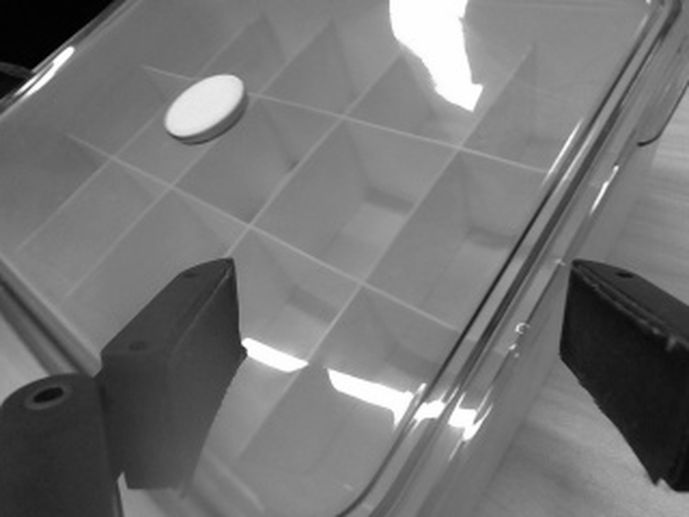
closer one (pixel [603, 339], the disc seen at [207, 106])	pixel [603, 339]
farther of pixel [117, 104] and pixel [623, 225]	pixel [117, 104]
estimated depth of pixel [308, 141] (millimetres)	231
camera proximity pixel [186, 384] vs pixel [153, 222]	pixel [186, 384]
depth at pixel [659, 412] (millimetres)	69
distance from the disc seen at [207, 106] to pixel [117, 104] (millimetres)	138
